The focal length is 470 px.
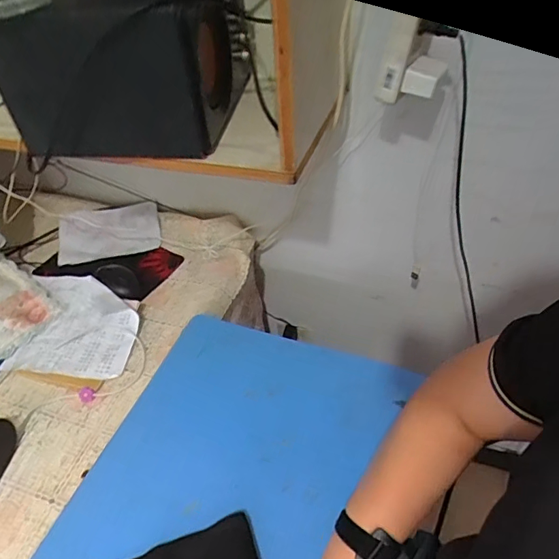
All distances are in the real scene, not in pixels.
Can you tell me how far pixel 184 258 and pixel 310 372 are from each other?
0.41 metres

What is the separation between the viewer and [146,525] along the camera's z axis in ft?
1.85

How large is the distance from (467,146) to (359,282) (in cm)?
40.4

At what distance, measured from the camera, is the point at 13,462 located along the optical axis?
2.127 feet

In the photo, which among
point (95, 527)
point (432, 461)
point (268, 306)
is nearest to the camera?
point (432, 461)

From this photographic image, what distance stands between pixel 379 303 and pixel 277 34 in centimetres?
69.3

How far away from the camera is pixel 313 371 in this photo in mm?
676

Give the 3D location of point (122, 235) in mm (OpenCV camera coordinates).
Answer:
(-342, -96, 1007)

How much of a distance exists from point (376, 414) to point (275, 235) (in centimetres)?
48.4

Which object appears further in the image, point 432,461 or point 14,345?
point 14,345

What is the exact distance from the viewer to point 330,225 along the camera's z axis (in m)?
0.98

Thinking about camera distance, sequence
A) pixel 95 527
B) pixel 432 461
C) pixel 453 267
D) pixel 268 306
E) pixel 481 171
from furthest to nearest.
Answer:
pixel 268 306
pixel 453 267
pixel 481 171
pixel 95 527
pixel 432 461

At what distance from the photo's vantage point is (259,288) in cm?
111.0

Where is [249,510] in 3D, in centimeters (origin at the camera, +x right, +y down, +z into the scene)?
(-3.7, 28.8, 56.8)

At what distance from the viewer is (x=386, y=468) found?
1.353 feet

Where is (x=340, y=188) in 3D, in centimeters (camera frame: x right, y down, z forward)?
(11.4, -17.1, 89.3)

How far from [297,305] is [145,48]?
742mm

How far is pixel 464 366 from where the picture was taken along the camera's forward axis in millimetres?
382

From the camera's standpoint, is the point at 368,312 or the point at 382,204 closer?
the point at 382,204

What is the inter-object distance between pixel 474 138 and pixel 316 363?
0.40 metres

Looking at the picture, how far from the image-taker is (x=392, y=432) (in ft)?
1.40

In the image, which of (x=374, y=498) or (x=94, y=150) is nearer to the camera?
(x=374, y=498)

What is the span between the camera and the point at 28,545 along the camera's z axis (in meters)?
0.56
